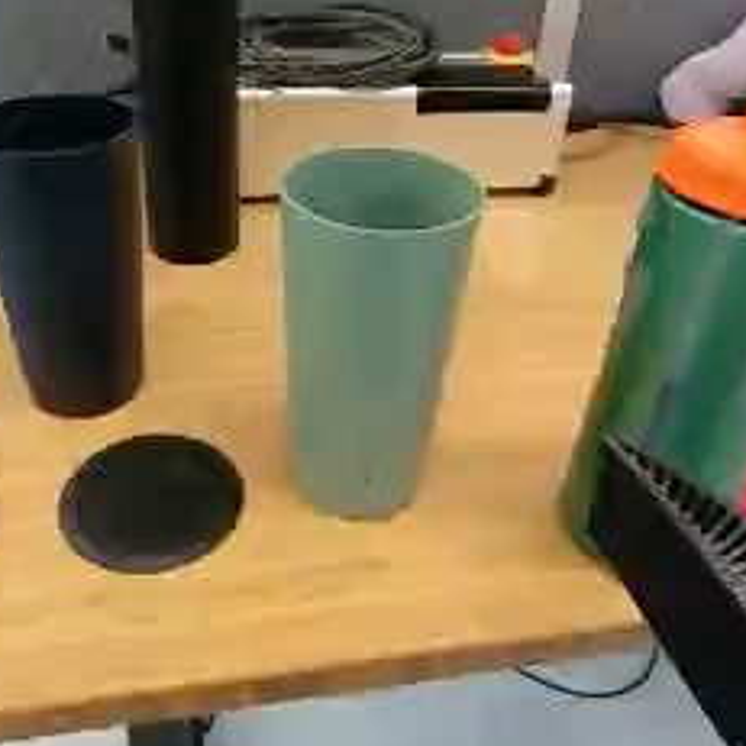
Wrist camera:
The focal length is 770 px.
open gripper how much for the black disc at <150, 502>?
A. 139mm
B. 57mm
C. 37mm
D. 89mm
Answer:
D
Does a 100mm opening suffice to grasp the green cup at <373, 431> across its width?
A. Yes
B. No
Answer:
A
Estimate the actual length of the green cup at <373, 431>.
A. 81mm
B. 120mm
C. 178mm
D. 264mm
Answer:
C
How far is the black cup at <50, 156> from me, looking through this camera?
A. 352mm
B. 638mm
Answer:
A
